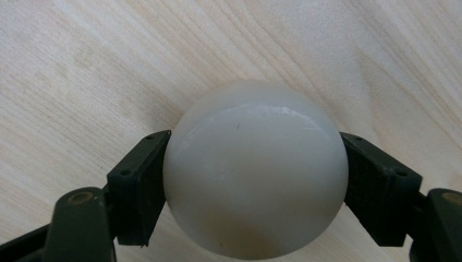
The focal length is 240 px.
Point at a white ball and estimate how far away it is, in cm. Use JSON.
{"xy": [255, 164], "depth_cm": 7.5}
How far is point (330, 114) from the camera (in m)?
0.11
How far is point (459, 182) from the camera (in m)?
0.12
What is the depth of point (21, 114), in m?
0.10
